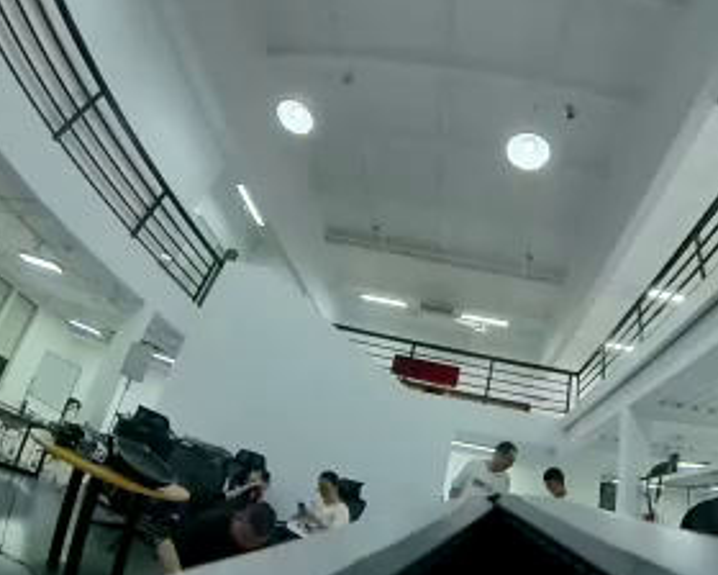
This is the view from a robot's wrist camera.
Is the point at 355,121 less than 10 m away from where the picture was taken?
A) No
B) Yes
B)
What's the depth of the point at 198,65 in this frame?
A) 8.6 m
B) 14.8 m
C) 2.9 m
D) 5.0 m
D)
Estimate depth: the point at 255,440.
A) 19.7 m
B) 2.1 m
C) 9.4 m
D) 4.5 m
D)
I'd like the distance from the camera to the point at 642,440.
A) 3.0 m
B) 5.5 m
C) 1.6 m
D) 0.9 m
A)
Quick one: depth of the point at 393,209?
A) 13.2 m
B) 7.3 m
B)
